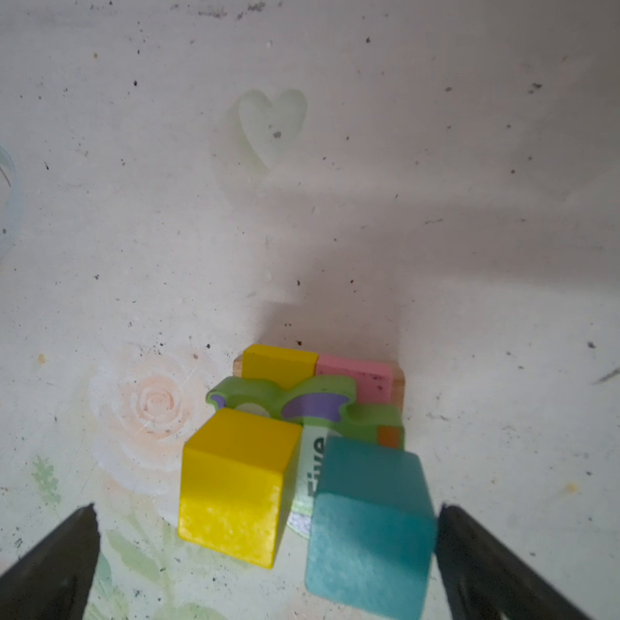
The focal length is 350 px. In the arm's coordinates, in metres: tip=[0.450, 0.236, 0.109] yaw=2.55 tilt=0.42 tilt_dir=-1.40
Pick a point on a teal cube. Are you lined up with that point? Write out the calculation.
Teal cube: pixel (375, 532)
Spot straight below the gripper: (265, 524)
Gap right in the image ≈ 0.029 m
Gap up in the image ≈ 0.002 m
Image right, in the arm's axes = (cos(yaw), sin(yaw)) = (cos(2.55), sin(2.55)) = (-0.830, 0.558)
Image up, in the arm's axes = (-sin(yaw), cos(yaw)) = (-0.558, -0.830)
Move = gap right · image right + gap up · image up = 0.029 · (-0.830, 0.558) + 0.002 · (-0.558, -0.830) = (-0.025, 0.015) m
New position = tip + move = (0.450, 0.236) + (-0.025, 0.015) = (0.425, 0.251) m
Distance to move = √((-0.025)² + 0.015²) = 0.029 m
Lined up (within 0.02 m)? 0.029 ≥ 0.02, so no
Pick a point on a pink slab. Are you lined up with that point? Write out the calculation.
Pink slab: pixel (371, 373)
Spot straight below the gripper: (265, 524)
Gap right in the image ≈ 0.027 m
Gap up in the image ≈ 0.028 m
Image right, in the arm's axes = (cos(yaw), sin(yaw)) = (cos(2.55), sin(2.55)) = (-0.830, 0.558)
Image up, in the arm's axes = (-sin(yaw), cos(yaw)) = (-0.558, -0.830)
Move = gap right · image right + gap up · image up = 0.027 · (-0.830, 0.558) + 0.028 · (-0.558, -0.830) = (-0.038, -0.008) m
New position = tip + move = (0.450, 0.236) + (-0.038, -0.008) = (0.412, 0.228) m
Distance to move = √((-0.038)² + (-0.008)²) = 0.039 m
Lined up (within 0.02 m)? 0.039 ≥ 0.02, so no
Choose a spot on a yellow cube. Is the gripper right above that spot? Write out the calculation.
Yellow cube: pixel (241, 455)
Spot straight below the gripper: (265, 524)
Gap right in the image ≈ -0.008 m
Gap up in the image ≈ 0.016 m
Image right, in the arm's axes = (cos(yaw), sin(yaw)) = (cos(2.55), sin(2.55)) = (-0.830, 0.558)
Image up, in the arm's axes = (-sin(yaw), cos(yaw)) = (-0.558, -0.830)
Move = gap right · image right + gap up · image up = -0.008 · (-0.830, 0.558) + 0.016 · (-0.558, -0.830) = (-0.002, -0.018) m
New position = tip + move = (0.450, 0.236) + (-0.002, -0.018) = (0.448, 0.218) m
Distance to move = √((-0.002)² + (-0.018)²) = 0.018 m
Lined up (within 0.02 m)? 0.018 < 0.02, so yes
